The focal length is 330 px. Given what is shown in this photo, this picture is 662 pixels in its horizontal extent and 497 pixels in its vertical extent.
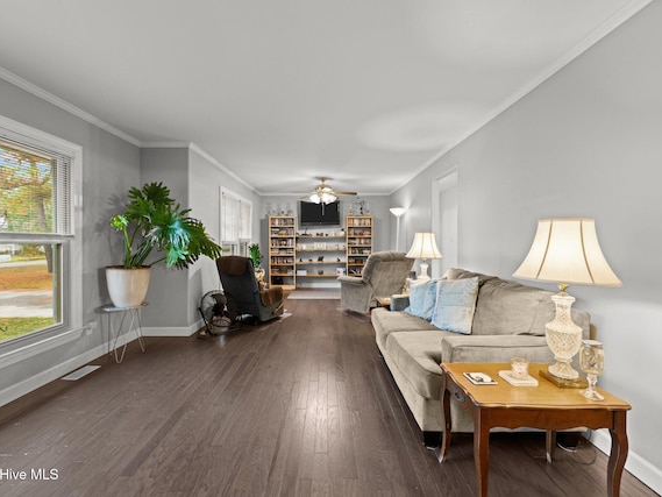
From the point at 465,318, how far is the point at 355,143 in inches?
106

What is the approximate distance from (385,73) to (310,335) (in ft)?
10.5

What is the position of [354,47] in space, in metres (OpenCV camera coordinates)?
(0.16, -1.36, 2.21)

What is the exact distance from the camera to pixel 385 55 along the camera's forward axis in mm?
2310

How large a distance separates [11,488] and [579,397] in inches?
111

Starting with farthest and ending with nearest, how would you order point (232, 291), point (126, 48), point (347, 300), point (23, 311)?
point (347, 300) > point (232, 291) > point (23, 311) > point (126, 48)

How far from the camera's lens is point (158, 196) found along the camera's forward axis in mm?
3876

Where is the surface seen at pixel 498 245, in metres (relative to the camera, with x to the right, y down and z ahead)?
(1.62, -0.03, 3.19)

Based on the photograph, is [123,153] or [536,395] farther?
[123,153]

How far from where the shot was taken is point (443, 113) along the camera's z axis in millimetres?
3357

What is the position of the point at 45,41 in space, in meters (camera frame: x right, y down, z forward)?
(-1.89, -1.37, 2.11)

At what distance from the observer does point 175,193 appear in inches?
168

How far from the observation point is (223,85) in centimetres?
273

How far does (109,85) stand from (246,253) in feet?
15.8

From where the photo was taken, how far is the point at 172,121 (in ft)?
11.6

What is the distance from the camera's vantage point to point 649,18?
5.71ft

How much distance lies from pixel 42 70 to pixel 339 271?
6.88 meters

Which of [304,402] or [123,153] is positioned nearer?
[304,402]

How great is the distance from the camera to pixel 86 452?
6.33ft

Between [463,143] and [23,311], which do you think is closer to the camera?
[23,311]

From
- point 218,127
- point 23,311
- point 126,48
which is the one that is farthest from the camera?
point 218,127

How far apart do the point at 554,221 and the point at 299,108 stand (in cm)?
249

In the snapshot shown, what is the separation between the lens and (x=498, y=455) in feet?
6.40
